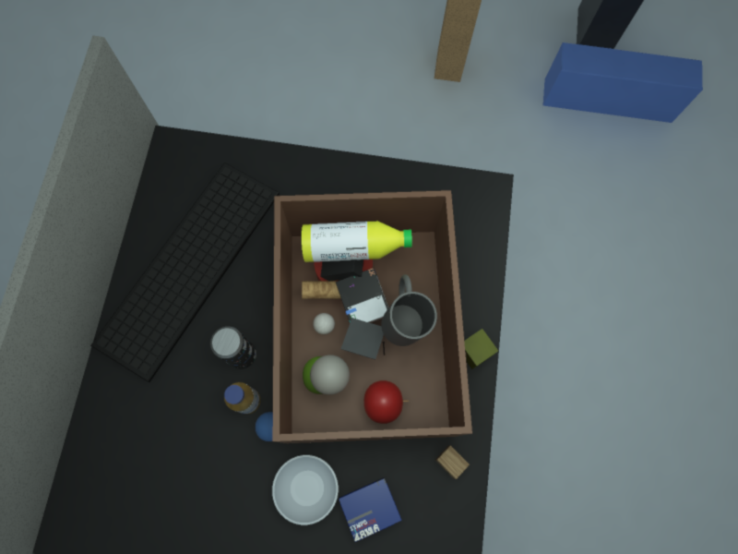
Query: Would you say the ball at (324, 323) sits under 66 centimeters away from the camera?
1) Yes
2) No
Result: 2) No
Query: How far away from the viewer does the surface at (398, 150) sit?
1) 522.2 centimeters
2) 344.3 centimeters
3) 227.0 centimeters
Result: 3) 227.0 centimeters
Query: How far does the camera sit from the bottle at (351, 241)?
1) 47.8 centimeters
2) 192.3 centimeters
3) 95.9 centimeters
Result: 3) 95.9 centimeters
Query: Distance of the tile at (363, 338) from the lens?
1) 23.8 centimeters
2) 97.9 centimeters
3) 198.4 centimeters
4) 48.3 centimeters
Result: 2) 97.9 centimeters
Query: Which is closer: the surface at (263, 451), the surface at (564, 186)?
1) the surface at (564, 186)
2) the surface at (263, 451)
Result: 2) the surface at (263, 451)
